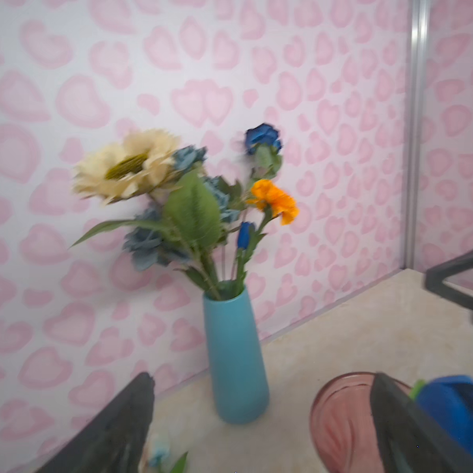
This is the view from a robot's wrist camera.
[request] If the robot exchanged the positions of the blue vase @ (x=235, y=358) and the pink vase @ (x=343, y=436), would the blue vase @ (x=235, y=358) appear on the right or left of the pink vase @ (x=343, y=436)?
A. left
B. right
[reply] B. right
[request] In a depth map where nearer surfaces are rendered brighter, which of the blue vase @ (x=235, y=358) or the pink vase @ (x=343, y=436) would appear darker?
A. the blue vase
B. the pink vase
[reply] A. the blue vase
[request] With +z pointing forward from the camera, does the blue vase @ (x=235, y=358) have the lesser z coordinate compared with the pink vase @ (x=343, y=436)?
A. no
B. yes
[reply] A. no
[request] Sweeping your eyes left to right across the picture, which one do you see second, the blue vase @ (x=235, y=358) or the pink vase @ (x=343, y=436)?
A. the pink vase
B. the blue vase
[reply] A. the pink vase
